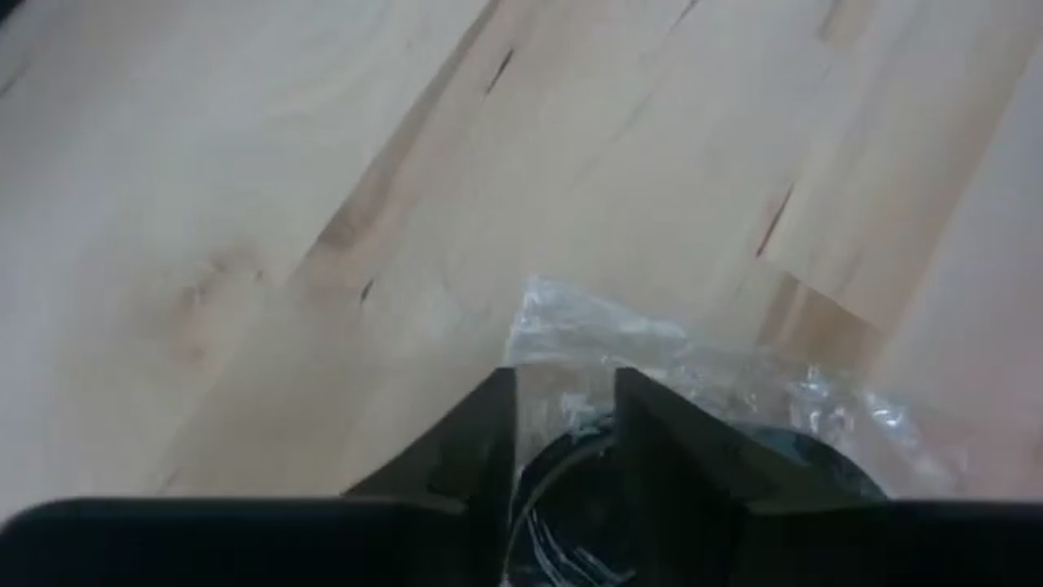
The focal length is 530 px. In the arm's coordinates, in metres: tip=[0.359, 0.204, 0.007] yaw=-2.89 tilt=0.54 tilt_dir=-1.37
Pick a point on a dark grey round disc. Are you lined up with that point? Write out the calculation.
Dark grey round disc: at (574, 516)
Going straight down, the gripper lands at: (567, 391)
Offset right in the image ≈ 0.001 m
Offset up in the image ≈ -0.027 m
Image right, in the arm's axes = (cos(yaw), sin(yaw)) = (cos(-2.89), sin(-2.89)) = (-0.969, -0.249)
Image up, in the arm's axes = (-sin(yaw), cos(yaw)) = (0.249, -0.969)
Move = offset right × image right + offset up × image up = 0.001 × (-0.969, -0.249) + (-0.027) × (0.249, -0.969) = (-0.008, 0.026) m
Target = tip + move = (0.359, 0.204) + (-0.008, 0.026) = (0.351, 0.230) m
Length of the move = √((-0.008)² + 0.026²) = 0.027 m
Lined up (within 0.02 m)? 0.027 ≥ 0.02, so no
